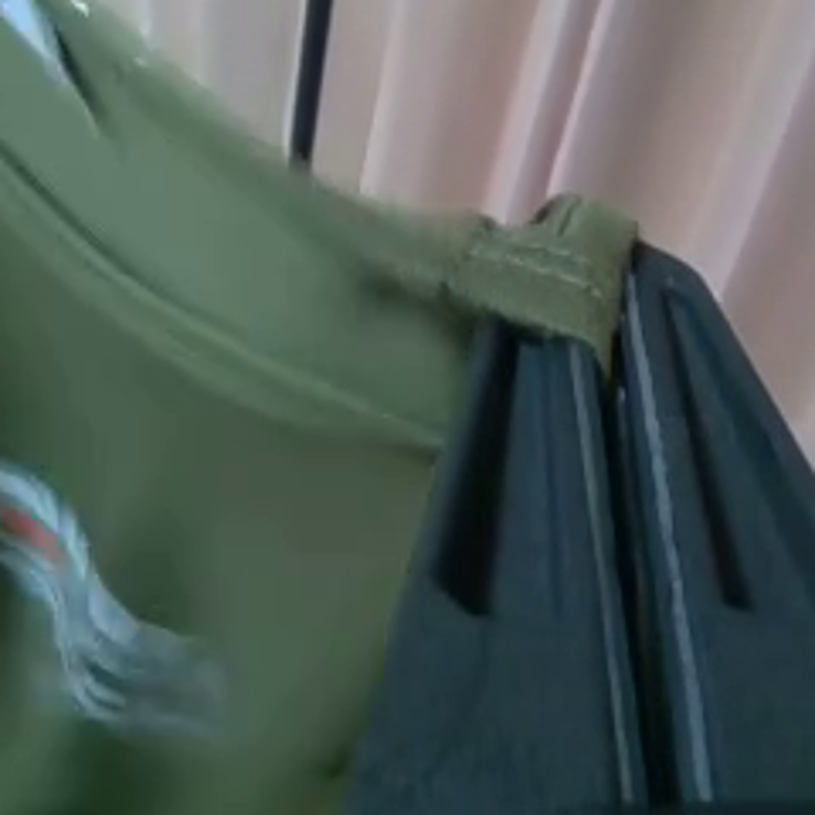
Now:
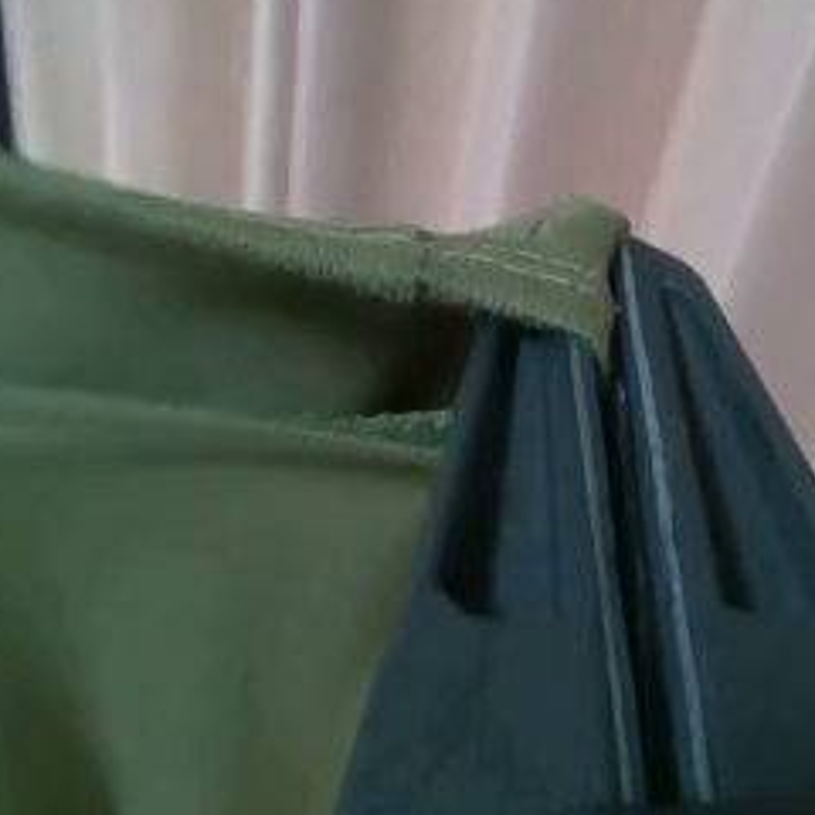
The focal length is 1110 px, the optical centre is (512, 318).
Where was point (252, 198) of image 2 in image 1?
[520, 168]
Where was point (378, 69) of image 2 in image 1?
[675, 50]
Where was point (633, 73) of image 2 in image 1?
out of view
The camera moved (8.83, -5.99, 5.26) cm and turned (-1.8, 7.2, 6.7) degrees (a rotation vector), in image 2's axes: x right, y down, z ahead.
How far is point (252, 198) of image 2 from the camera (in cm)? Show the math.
Same point in image 1: (520, 168)
Lens distortion: small
With the camera's turn undone = (520, 168) rotated by (1.8, -7.2, -6.7) degrees = (360, 139)
Parallax in x = 360 - 252 = 108 px
Pixels from centre = 360 - 512 = -152 px
Depth = (focal length * move right - pixels from centre * move ahead) / parallax = (1110 * 8.83 - (-152) * 5.26) / 108 = (9801.3 - (-799.52)) / 108 = 10600.82 / 108 = 98.2 cm
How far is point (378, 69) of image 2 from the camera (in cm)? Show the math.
Same point in image 1: (675, 50)
Lens distortion: small
With the camera's turn undone = (675, 50) rotated by (1.8, -7.2, -6.7) degrees = (501, 6)
Parallax in x = 501 - 378 = 123 px
Pixels from centre = 501 - 512 = -11 px
Depth = (focal length * move right - pixels from centre * move ahead) / parallax = (1110 * 8.83 - (-11) * 5.26) / 123 = (9801.3 - (-57.86)) / 123 = 9859.16 / 123 = 80.2 cm
